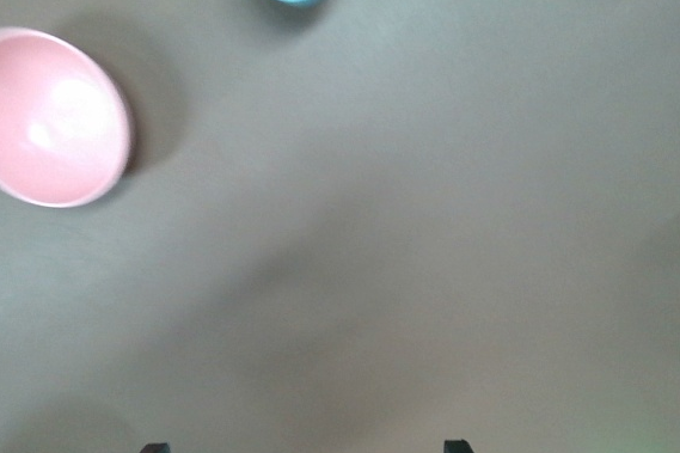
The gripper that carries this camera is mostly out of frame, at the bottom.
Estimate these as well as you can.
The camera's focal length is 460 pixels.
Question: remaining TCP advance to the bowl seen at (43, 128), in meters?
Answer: About 0.265 meters along the axis.

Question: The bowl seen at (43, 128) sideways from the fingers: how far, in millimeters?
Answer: 250 millimeters to the left, more or less.

